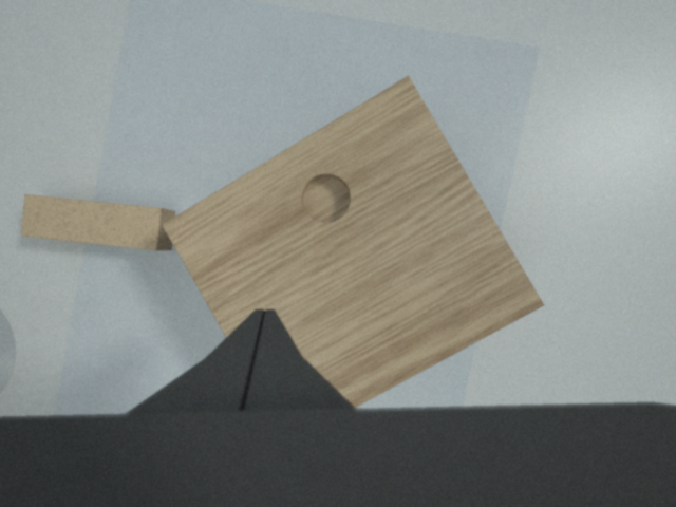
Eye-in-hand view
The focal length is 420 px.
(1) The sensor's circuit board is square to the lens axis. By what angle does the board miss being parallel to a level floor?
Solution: Around 1°.
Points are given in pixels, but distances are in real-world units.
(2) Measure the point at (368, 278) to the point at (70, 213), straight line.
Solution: Around 19.6 centimeters.
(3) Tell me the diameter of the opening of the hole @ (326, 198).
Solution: Around 2.5 centimeters.
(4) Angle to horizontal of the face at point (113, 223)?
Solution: Around 0°.
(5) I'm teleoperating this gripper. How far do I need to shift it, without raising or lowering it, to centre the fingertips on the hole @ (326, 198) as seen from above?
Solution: Around 5.9 centimeters.
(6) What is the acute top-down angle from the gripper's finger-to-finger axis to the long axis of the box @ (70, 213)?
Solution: Around 7°.
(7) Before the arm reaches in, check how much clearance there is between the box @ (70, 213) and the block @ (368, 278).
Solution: Around 1.9 centimeters.
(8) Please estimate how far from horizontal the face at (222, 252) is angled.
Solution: Around 0°.
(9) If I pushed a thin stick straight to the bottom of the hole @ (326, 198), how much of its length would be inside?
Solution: Around 1.1 centimeters.
